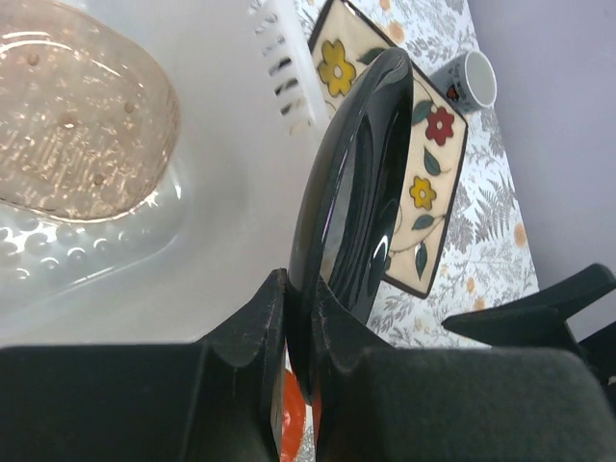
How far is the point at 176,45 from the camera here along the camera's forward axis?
0.271m

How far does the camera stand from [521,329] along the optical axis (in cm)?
29.3

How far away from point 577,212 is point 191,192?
633mm

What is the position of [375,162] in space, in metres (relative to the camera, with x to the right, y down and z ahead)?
(0.039, -0.037, 0.193)

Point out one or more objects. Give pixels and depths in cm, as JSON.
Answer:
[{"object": "pink-cream plate", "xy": [77, 125], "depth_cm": 27.2}, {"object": "dark plate", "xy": [356, 192], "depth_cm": 18.6}]

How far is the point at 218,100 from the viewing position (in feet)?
0.857

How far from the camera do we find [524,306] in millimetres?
288

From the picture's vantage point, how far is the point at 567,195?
62.5 cm

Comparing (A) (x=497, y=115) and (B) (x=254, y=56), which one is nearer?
(B) (x=254, y=56)

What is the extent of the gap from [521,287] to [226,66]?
60.8 cm

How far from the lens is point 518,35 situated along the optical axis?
602 mm

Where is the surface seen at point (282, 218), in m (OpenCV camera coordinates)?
(-0.011, -0.010, 0.222)

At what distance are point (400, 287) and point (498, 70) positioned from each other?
50.5cm

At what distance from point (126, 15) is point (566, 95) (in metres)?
0.623

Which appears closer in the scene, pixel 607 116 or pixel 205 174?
pixel 205 174

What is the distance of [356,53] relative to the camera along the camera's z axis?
13.31 inches

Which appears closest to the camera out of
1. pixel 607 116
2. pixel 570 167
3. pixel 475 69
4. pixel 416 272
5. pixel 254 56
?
pixel 254 56

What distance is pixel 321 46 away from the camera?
31.1cm
